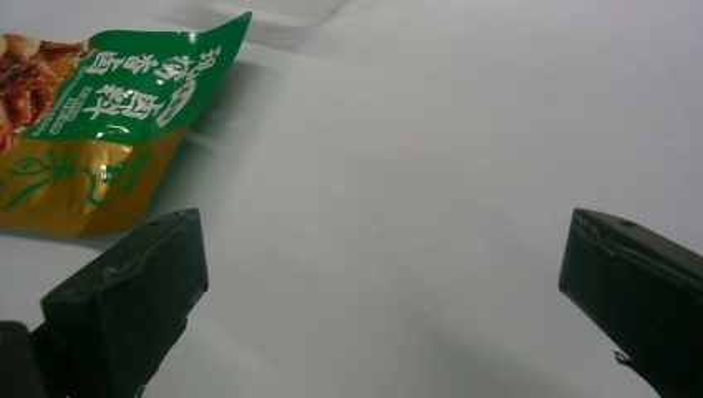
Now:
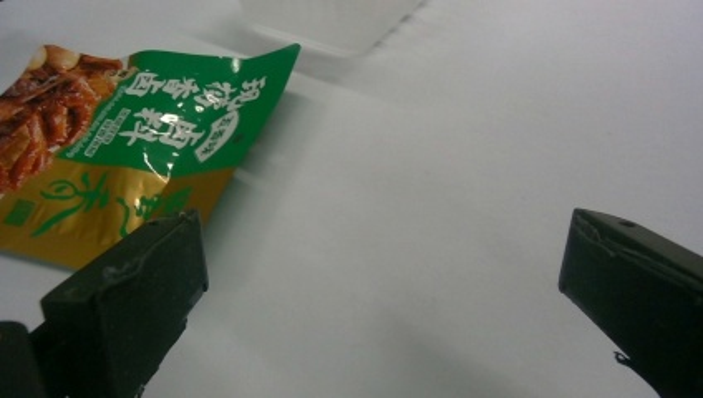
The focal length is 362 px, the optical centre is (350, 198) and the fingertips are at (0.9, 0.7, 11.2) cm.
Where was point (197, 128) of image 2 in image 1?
[158, 99]
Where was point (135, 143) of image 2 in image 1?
[98, 117]
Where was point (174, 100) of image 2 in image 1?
[135, 75]
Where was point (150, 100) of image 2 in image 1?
[111, 77]
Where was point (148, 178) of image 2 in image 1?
[112, 148]
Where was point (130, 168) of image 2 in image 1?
[94, 140]
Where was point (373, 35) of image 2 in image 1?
[329, 4]
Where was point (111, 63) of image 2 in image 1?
[73, 48]
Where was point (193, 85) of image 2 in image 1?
[152, 60]
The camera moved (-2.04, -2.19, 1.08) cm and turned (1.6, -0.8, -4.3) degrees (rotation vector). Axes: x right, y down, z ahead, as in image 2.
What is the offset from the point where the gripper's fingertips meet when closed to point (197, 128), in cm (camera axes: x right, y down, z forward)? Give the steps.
In image 1: (158, 99)
Lens distortion: small
Without the rotation = (158, 99) rotated by (-1.6, 0.8, 4.3) degrees = (173, 97)
Shift in y = 97 - 128 = -31 px
Pixels from centre = 97 - 198 = -101 px
Depth = (focal length · move down - pixels from centre · move ahead) / shift = (362 · (-2.19) - (-101) · 1.08) / (-31) = (-792.78 - (-109.08)) / (-31) = -683.7 / (-31) = 22.1 cm
Right of the camera = (x - centre x) · depth / focal length = (197 - 350) · 22.1 / 362 = -9.3 cm
Down from the camera = (y - centre y) · depth / focal length = (128 - 198) · 22.1 / 362 = -4.3 cm
From the fingertips = (right, down, depth) - fingertips = (-9.3, -4.3, 22.1) - (0.9, 0.7, 11.2) = (-10.2, -5.0, 10.9) cm
Between the fingers? no
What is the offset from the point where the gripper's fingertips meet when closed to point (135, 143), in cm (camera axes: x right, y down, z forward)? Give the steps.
In image 1: (98, 117)
Lens distortion: small
Without the rotation = (98, 117) rotated by (-1.6, 0.8, 4.3) degrees = (113, 110)
Shift in y = 110 - 143 = -33 px
Pixels from centre = 110 - 198 = -88 px
Depth = (focal length · move down - pixels from centre · move ahead) / shift = (362 · (-2.19) - (-88) · 1.08) / (-33) = (-792.78 - (-95.04)) / (-33) = -697.74 / (-33) = 21.1 cm
Right of the camera ≈ -12.7 cm
Down from the camera ≈ -3.3 cm
From the fingertips = (right, down, depth) - fingertips = (-12.7, -3.3, 21.1) - (0.9, 0.7, 11.2) = (-13.6, -4.0, 9.9) cm
Between the fingers? no
